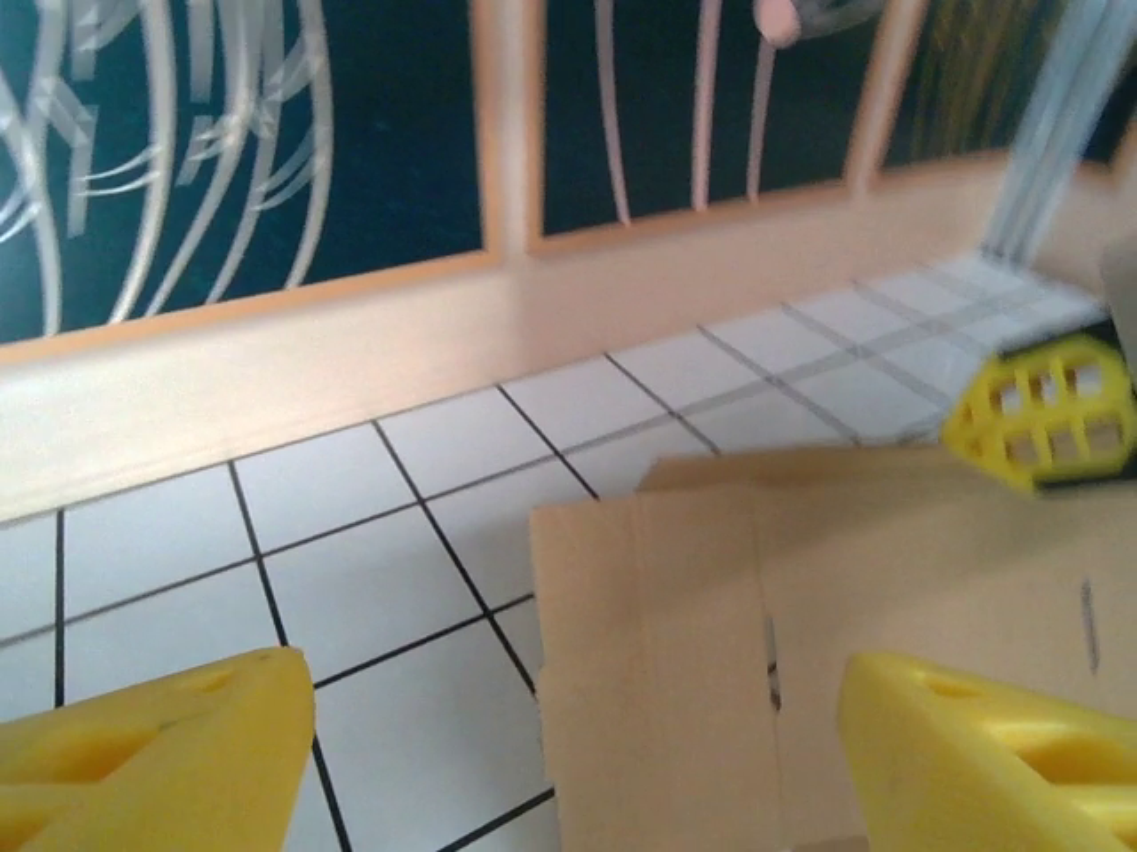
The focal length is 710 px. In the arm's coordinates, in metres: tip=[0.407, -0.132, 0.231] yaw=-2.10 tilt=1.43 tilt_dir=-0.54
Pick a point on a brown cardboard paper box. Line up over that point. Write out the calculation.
Brown cardboard paper box: pixel (862, 549)
Where the gripper would land: below the picture
Error right in the picture ≈ 0.126 m
Error up in the picture ≈ 0.157 m
Picture right, in the arm's axes = (cos(yaw), sin(yaw)) = (cos(-2.10), sin(-2.10)) = (-0.505, -0.863)
Picture up, in the arm's axes = (-sin(yaw), cos(yaw)) = (0.863, -0.505)
Move = error right × picture right + error up × picture up = 0.126 × (-0.505, -0.863) + 0.157 × (0.863, -0.505) = (0.072, -0.188) m
Target = tip + move = (0.407, -0.132) + (0.072, -0.188) = (0.479, -0.320) m
Length of the move = √(0.072² + (-0.188)²) = 0.201 m
Lined up already (within 0.02 m)? 0.201 ≥ 0.02, so no
